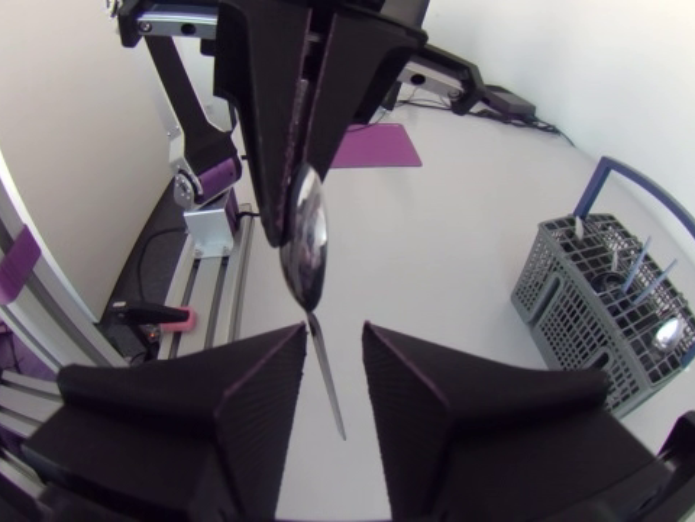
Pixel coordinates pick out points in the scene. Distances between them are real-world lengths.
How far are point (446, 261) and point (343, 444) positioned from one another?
0.922 ft

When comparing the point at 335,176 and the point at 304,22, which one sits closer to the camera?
the point at 304,22

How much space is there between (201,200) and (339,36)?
329 mm

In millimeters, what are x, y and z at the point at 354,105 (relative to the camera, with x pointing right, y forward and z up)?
(2, 88, 45)

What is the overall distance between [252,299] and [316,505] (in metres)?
0.259

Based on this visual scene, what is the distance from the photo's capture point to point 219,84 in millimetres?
110

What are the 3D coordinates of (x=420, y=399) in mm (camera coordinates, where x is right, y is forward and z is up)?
(12, 51, -23)

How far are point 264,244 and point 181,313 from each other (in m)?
0.193

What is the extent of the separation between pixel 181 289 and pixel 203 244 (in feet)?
0.234

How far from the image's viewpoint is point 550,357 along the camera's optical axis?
0.312 metres

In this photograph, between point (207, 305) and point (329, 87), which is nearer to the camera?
point (329, 87)

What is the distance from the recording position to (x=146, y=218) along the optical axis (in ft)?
5.217

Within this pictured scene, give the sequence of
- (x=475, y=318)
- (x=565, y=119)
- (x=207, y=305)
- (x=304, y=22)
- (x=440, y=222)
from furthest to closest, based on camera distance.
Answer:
(x=565, y=119) → (x=440, y=222) → (x=475, y=318) → (x=207, y=305) → (x=304, y=22)

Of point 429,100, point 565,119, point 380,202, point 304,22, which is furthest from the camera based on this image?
point 429,100

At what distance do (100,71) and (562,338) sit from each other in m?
1.843

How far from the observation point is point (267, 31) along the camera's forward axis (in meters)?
0.080

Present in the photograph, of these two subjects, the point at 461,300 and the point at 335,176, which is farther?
the point at 335,176

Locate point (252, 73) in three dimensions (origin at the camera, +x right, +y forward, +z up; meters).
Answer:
(-0.027, 0.079, 0.053)

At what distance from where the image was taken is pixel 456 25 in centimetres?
128.0

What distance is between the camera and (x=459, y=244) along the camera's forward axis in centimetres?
47.4

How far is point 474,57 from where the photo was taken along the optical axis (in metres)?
1.228

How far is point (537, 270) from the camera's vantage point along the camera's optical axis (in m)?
0.330

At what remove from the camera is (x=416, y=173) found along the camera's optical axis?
0.628 meters
